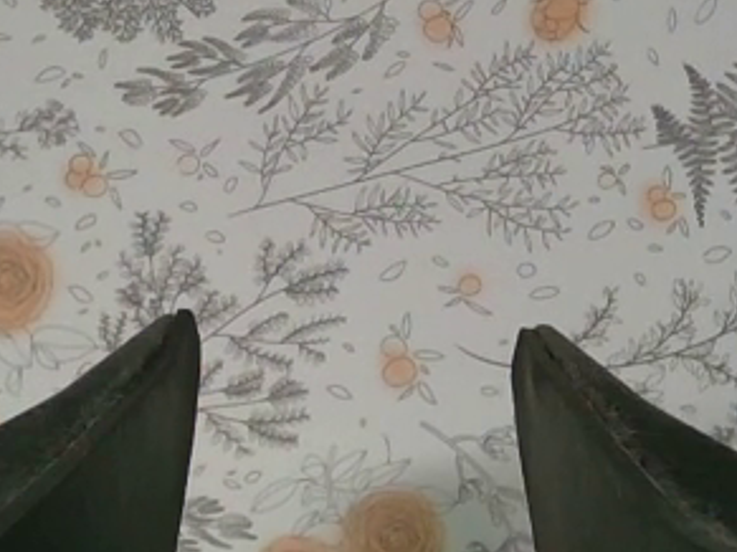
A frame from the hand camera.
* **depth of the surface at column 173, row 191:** 0.38 m
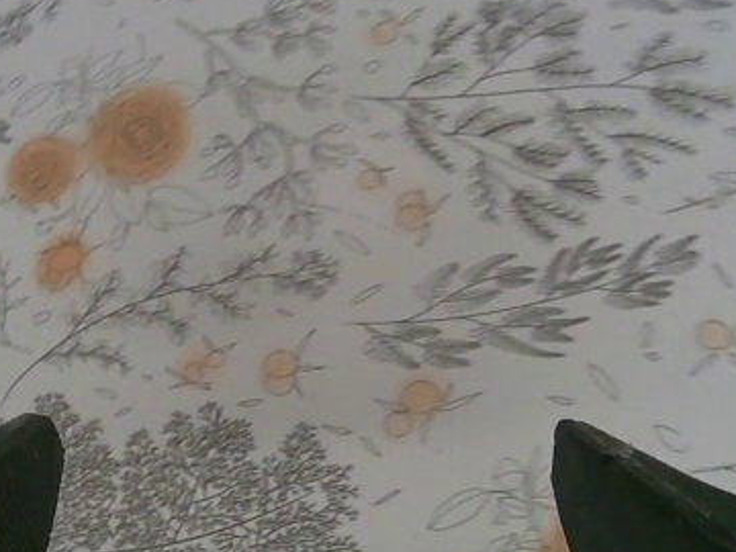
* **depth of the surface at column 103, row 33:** 0.31 m
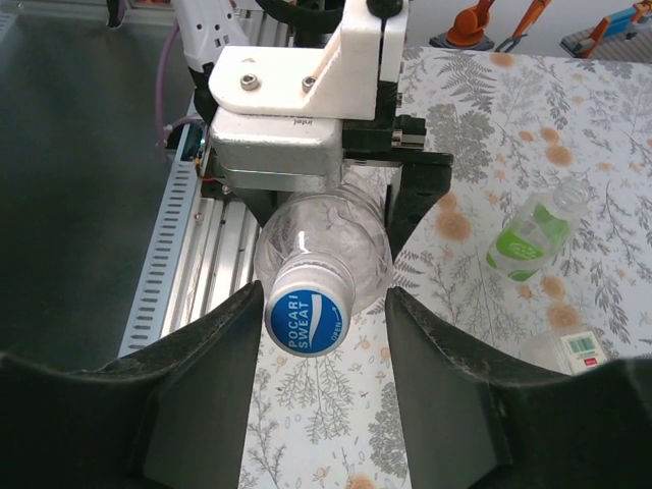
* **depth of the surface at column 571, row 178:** 0.58 m
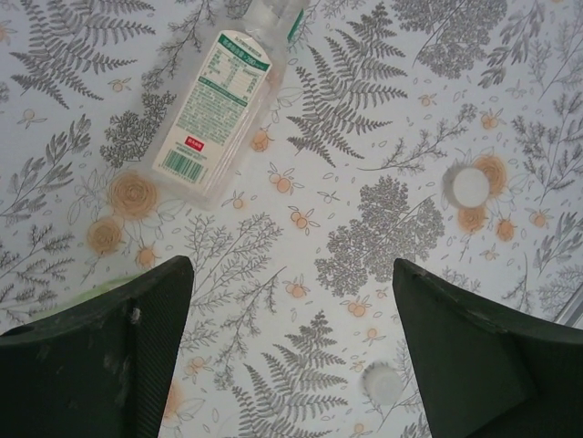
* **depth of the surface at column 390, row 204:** 0.33 m
